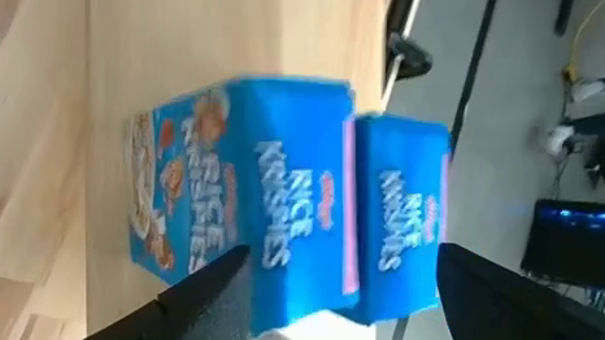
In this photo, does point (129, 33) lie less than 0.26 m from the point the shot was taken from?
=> Yes.
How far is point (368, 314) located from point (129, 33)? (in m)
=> About 0.171 m.
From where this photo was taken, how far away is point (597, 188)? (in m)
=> About 3.178 m.
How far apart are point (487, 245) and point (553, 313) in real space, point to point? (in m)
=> About 2.454 m.
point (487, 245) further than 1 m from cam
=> Yes.
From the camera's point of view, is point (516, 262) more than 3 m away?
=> No.
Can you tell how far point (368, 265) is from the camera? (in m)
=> About 0.142 m.
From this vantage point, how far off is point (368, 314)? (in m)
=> About 0.143 m.
